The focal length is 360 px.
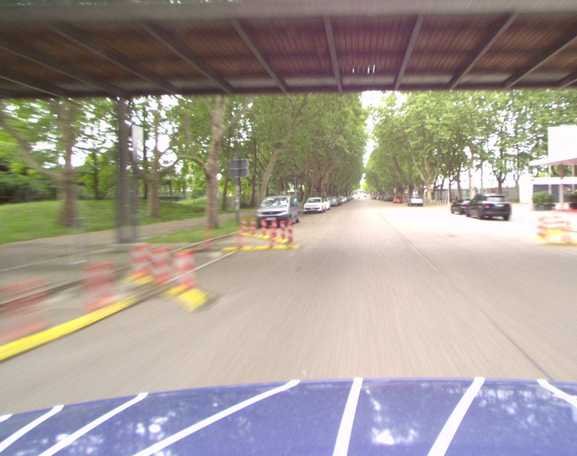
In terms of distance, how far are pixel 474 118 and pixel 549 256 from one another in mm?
51398

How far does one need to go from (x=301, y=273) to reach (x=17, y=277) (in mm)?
6727

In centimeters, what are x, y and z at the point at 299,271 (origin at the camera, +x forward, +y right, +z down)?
(845, 36, 97)

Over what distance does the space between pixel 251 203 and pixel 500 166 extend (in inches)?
1439

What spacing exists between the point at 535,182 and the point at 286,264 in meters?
48.9

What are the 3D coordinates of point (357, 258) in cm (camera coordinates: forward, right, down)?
(942, 192, 81)

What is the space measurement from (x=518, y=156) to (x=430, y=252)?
163 feet

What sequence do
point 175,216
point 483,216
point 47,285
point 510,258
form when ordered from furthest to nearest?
point 175,216
point 483,216
point 47,285
point 510,258

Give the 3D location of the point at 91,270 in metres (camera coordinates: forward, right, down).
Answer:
(10.67, -4.89, 1.02)

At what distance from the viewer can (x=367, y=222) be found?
2065 centimetres

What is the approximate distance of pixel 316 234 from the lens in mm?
15827

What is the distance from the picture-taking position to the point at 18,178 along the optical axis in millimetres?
33717

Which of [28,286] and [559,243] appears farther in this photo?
[559,243]

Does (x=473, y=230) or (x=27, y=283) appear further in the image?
(x=473, y=230)

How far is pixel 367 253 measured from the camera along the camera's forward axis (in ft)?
33.2

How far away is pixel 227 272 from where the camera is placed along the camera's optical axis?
30.0 feet

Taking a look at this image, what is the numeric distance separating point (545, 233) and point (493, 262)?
442 cm

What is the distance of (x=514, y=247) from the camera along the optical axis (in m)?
9.97

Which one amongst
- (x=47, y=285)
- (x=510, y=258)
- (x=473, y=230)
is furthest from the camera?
(x=473, y=230)

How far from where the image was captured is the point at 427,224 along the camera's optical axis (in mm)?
18400

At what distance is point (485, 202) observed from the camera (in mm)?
21148

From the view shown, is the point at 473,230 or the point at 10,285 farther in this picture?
the point at 473,230

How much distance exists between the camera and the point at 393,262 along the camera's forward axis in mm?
8533
